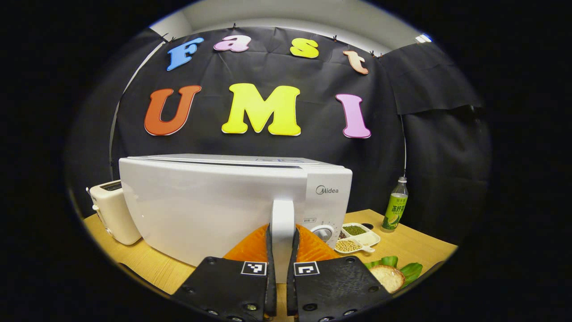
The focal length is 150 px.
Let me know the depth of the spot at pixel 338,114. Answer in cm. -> 68.1 cm or so.
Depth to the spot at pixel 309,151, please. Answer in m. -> About 0.658 m.
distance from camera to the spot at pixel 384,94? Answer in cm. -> Approximately 73.3 cm.
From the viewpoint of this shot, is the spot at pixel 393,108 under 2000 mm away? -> Yes.
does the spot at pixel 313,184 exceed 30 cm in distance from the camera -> No.
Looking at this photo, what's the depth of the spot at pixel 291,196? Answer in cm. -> About 14.4 cm.
